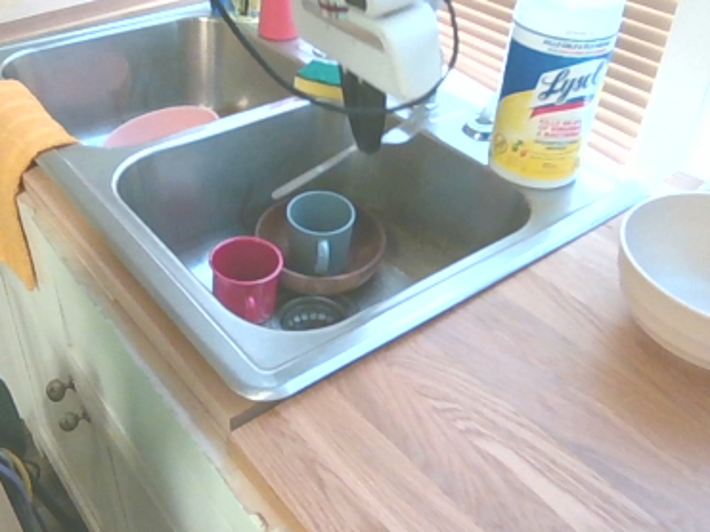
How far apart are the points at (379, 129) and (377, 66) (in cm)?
11.0
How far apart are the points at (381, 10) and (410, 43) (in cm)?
3.7
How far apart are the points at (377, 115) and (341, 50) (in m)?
0.076
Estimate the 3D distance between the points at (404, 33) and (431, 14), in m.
0.029
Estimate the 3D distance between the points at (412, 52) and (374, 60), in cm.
4.9
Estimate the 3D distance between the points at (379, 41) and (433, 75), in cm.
5.3
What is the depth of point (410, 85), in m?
0.615
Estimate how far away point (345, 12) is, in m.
0.644
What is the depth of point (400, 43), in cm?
59.5
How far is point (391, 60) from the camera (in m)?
0.609
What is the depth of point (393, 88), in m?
0.634
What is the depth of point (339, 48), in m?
0.694
